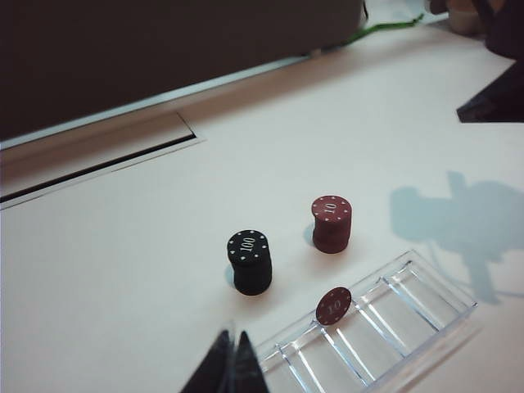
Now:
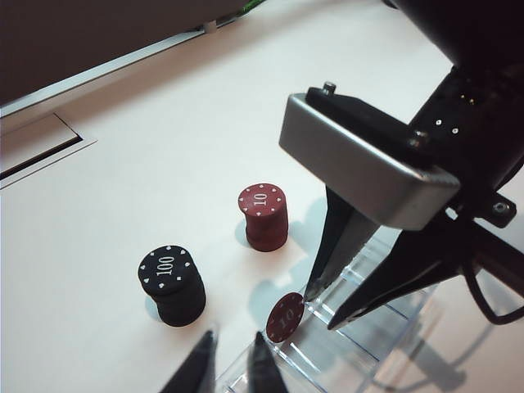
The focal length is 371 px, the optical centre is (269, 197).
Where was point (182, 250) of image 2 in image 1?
[262, 236]
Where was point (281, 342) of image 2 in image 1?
[326, 326]
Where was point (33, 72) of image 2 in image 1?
[168, 77]
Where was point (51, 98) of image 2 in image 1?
[177, 99]
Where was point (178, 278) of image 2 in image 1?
[256, 256]
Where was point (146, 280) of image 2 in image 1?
[232, 251]
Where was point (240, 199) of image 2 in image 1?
[313, 205]
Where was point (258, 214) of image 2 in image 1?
[326, 219]
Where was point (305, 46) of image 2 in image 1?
[399, 80]
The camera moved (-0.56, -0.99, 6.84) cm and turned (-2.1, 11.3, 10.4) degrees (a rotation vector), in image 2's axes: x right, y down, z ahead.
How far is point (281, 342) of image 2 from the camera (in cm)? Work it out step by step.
In image 1: (326, 326)
Lens distortion: small
Corrected for the turn = (326, 326) rotated by (2.1, -11.3, -10.4) degrees = (273, 304)
Parallax in y = 304 − 342 = -38 px
Pixels from centre = 304 − 197 = 107 px
Depth = (focal length × move down − pixels from centre × move ahead) ÷ parallax = (371 × (-0.99) − 107 × 6.84) ÷ (-38) = (-367.29 − 731.88) ÷ (-38) = -1099.17 ÷ (-38) = 28.9 cm
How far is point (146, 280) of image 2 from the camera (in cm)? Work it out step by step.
In image 1: (232, 251)
Lens distortion: small
Corrected for the turn = (232, 251) rotated by (2.1, -11.3, -10.4) degrees = (166, 252)
Parallax in y = 252 − 280 = -28 px
Pixels from centre = 252 − 197 = 55 px
Depth = (focal length × move down − pixels from centre × move ahead) ÷ parallax = (371 × (-0.99) − 55 × 6.84) ÷ (-28) = (-367.29 − 376.2) ÷ (-28) = -743.49 ÷ (-28) = 26.6 cm
